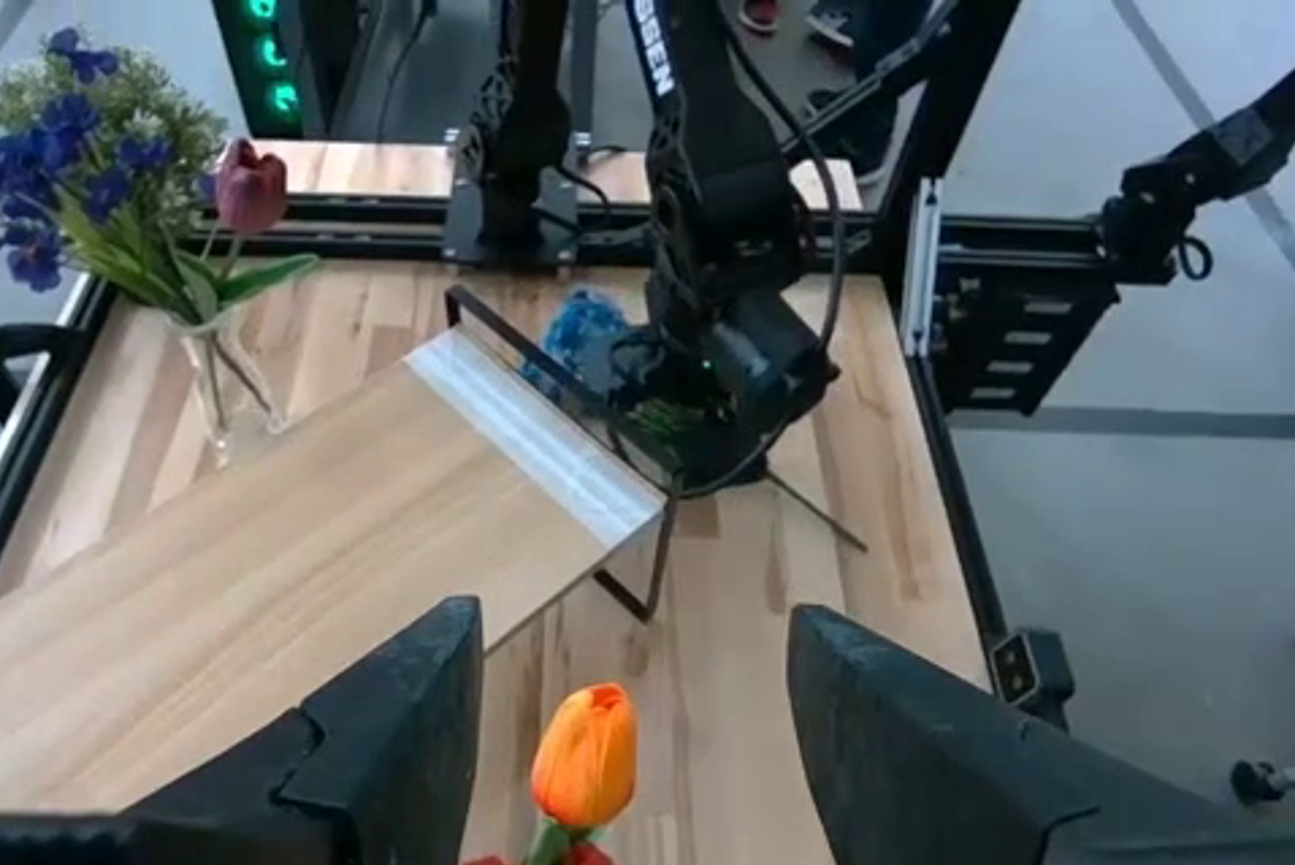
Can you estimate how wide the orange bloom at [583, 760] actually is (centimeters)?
3.1 cm.
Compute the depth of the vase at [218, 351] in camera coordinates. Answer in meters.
0.614 m.
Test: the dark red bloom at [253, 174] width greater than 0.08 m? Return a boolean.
False
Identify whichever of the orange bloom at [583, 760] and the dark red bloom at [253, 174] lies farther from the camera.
The dark red bloom.
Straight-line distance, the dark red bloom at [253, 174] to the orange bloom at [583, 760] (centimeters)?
33.2 cm.
